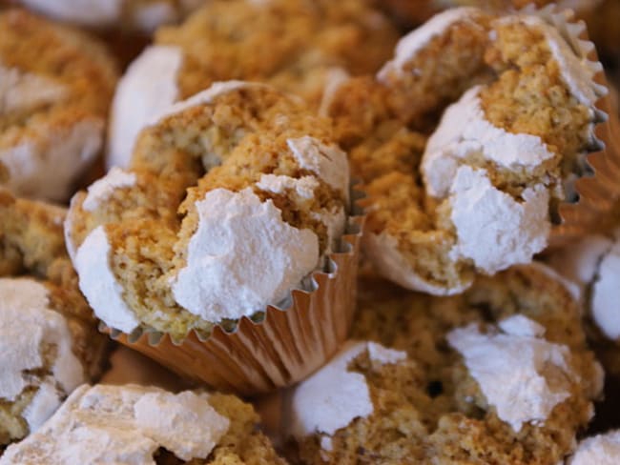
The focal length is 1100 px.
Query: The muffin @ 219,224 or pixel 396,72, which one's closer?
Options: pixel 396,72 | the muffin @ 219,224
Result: the muffin @ 219,224
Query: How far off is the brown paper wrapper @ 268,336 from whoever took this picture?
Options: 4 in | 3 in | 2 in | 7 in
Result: 7 in
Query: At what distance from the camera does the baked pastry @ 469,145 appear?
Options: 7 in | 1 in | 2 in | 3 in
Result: 7 in
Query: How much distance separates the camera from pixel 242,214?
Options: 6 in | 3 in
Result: 6 in
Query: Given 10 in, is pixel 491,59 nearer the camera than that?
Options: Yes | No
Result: Yes
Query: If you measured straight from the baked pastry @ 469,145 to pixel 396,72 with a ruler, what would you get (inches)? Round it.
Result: 1 in.
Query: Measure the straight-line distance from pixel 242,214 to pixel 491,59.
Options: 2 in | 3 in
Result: 2 in
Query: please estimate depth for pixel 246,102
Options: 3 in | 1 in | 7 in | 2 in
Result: 7 in
